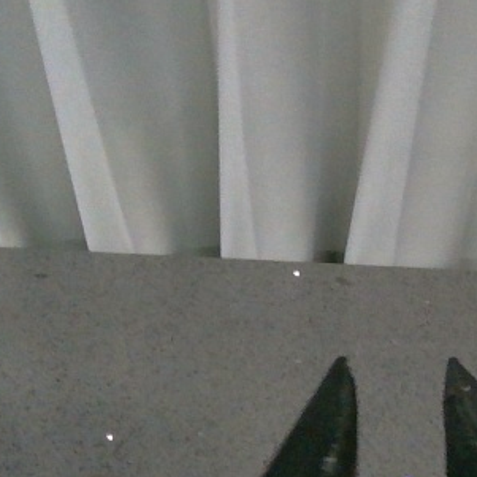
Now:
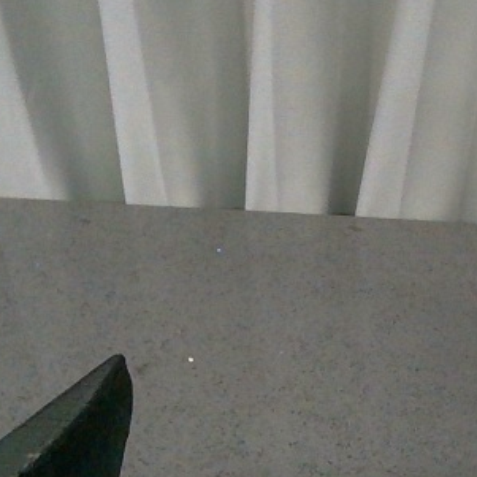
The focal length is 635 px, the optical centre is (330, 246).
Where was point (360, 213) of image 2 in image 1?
[349, 262]
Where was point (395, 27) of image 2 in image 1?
[383, 63]
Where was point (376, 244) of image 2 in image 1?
[366, 302]
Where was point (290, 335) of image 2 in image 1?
[263, 432]
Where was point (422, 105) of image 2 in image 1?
[416, 147]
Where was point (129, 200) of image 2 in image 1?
[91, 249]
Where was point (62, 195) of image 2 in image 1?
[17, 243]
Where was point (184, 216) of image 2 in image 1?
[152, 267]
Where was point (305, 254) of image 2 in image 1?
[284, 317]
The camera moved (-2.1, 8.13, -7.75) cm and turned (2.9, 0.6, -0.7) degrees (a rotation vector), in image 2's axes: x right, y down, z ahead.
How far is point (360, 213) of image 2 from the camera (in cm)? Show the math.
In image 1: (349, 262)
Lens distortion: small
Without the rotation = (349, 262) rotated by (-2.9, -0.6, 0.7) degrees = (342, 294)
Parallax in y = 294 − 213 = 81 px
Pixels from centre = 294 − 246 = 48 px
Depth = (focal length × move down − pixels from centre × move ahead) / parallax = (635 × 8.13 − 48 × (-7.75)) / 81 = (5162.55 − (-372)) / 81 = 5534.55 / 81 = 68.3 cm
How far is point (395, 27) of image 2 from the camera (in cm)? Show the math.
In image 1: (383, 63)
Lens distortion: small
Without the rotation = (383, 63) rotated by (-2.9, -0.6, 0.7) degrees = (378, 98)
Parallax in y = 98 − 27 = 71 px
Pixels from centre = 98 − 246 = -148 px
Depth = (focal length × move down − pixels from centre × move ahead) / parallax = (635 × 8.13 − (-148) × (-7.75)) / 71 = (5162.55 − 1147) / 71 = 4015.55 / 71 = 56.6 cm
